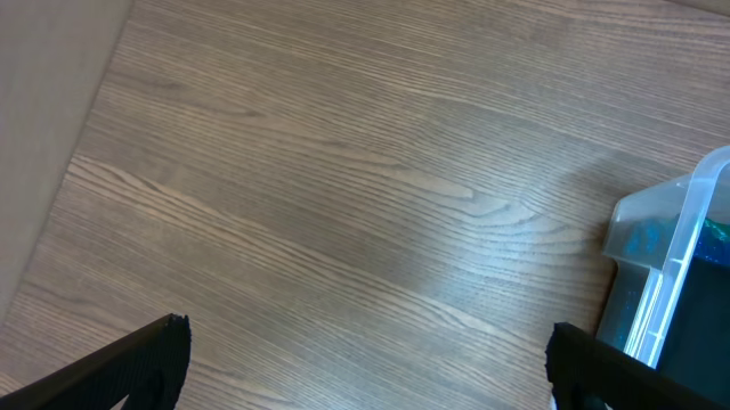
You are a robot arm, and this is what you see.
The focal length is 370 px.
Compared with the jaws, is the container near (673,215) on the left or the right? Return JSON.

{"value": "right"}

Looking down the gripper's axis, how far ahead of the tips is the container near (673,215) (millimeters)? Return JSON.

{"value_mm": 163}

